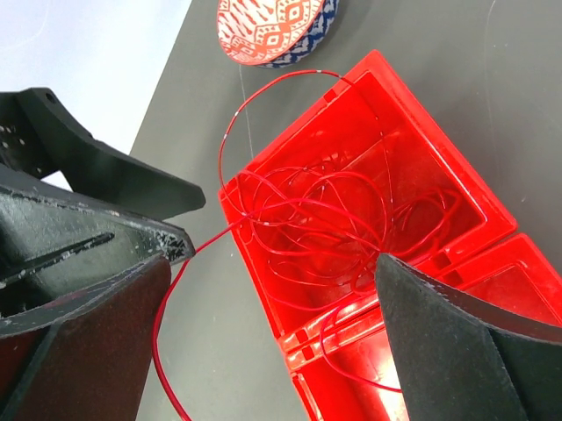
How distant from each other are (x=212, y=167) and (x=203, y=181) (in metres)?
0.019

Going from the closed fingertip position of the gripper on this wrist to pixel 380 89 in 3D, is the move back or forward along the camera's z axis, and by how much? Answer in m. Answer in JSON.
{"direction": "forward", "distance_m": 0.043}

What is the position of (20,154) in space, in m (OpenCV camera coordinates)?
(-0.140, -0.032, 0.183)

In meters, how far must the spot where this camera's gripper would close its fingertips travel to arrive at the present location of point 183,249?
0.041

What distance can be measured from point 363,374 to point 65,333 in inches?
9.00

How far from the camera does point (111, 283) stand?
0.345ft

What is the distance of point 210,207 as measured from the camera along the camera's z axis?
369mm

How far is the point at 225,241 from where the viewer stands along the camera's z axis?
1.149 ft

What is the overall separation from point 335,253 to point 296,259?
0.122ft

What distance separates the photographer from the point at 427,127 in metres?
0.168

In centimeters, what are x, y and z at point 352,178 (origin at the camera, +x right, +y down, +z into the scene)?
(5.6, -2.8, 27.1)

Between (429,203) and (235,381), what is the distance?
0.238 meters

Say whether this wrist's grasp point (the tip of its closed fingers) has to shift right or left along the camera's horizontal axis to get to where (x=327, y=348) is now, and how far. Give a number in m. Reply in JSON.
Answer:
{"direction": "right", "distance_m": 0.029}

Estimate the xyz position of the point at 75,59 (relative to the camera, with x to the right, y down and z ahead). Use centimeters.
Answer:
(-26.7, -20.1, 44.3)

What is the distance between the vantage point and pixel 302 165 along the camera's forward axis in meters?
0.244

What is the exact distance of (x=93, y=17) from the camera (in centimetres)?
43.1

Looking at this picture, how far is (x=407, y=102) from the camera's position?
17.5 cm

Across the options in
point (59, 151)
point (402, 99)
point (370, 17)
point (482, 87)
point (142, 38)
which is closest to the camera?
point (402, 99)

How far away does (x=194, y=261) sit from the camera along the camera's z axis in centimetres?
37.5

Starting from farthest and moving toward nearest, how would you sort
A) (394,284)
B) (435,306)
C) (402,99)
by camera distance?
(402,99) > (394,284) > (435,306)

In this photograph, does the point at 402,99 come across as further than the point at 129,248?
Yes

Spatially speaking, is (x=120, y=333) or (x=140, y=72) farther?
(x=140, y=72)

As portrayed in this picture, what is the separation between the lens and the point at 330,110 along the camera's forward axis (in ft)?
0.676

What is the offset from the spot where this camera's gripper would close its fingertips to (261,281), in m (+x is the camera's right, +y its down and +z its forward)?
(-0.011, 0.031, 0.112)

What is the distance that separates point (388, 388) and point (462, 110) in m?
0.199

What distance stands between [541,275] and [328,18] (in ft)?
0.730
